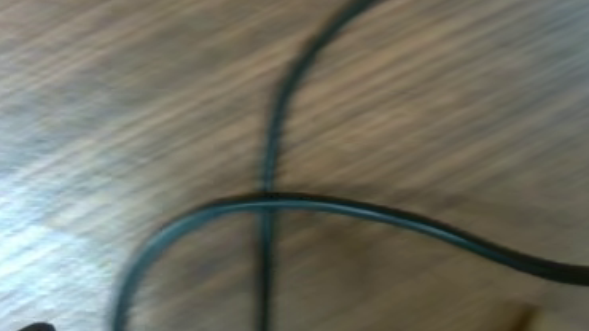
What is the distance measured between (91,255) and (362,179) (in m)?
0.067

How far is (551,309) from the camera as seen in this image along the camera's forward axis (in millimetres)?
126

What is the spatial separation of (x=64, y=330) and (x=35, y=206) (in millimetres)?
31

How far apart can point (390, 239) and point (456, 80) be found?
0.041m

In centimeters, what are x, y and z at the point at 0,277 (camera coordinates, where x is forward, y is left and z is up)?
(12.5, 7.0, -2.7)

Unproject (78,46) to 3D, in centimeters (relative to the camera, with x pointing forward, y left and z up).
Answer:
(12.1, 5.0, 2.7)

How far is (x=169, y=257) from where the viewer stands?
4.90 inches

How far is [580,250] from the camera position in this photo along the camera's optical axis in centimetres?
12.5

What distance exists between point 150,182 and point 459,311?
0.081 m

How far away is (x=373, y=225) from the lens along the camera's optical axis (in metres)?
0.124

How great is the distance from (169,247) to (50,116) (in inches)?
1.62

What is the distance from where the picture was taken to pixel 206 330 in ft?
0.412

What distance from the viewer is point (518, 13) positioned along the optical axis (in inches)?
4.78

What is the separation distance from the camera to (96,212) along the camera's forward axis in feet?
0.406

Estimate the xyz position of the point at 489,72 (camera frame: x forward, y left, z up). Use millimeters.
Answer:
(122, -47, 22)

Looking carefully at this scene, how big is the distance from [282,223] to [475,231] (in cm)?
4.7

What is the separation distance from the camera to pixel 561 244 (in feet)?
0.409

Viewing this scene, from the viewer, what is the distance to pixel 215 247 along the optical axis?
0.408 ft
